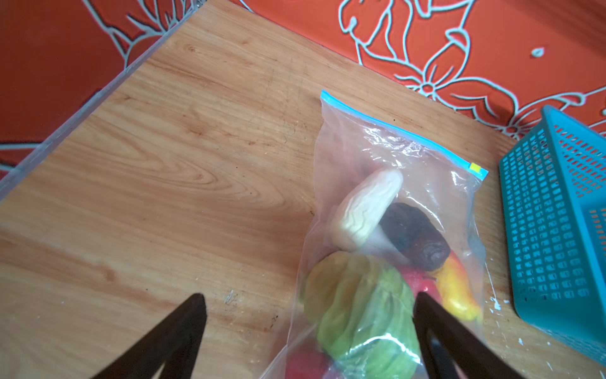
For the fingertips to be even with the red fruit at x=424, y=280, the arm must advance 10 centimetres.
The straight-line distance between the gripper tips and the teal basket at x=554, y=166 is 41 centimetres.
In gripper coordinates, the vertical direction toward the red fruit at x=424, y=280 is down.
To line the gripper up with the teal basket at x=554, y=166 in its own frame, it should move 35 centimetres to the right and 3 centimetres down.
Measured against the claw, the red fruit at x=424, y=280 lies right.
